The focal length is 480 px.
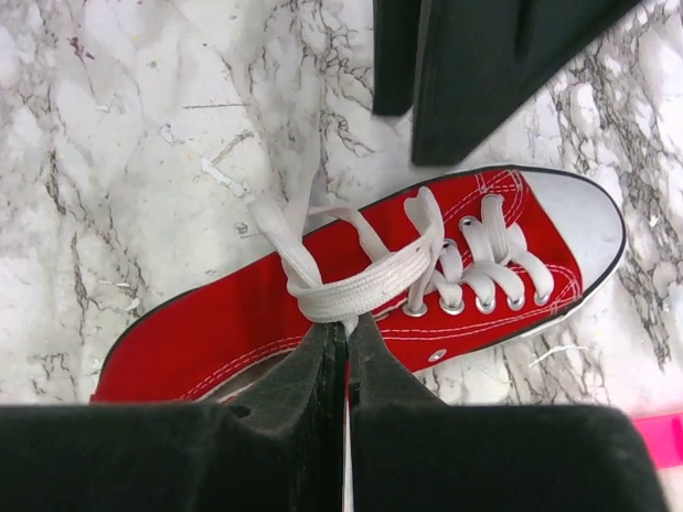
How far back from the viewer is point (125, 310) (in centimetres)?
21.0

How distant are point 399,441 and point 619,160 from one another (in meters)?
0.33

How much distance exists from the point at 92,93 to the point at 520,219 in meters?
0.21

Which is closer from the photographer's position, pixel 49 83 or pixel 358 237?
pixel 358 237

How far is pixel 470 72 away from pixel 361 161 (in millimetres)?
142

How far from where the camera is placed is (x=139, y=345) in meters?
0.17

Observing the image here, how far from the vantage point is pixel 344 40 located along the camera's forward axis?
0.27 metres

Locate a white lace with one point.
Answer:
(371, 280)

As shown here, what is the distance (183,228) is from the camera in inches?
8.83

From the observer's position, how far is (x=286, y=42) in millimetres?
262

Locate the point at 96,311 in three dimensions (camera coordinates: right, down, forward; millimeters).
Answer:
(-103, 24, 207)

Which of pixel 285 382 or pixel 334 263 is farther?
pixel 334 263

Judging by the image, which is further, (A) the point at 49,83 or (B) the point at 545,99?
(B) the point at 545,99

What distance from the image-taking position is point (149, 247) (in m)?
0.22

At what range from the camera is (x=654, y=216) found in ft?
0.96

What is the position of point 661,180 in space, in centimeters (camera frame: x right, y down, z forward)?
(21.0, -5.0, 30.1)

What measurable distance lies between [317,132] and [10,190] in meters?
0.14

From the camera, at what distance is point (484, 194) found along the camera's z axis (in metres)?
0.23
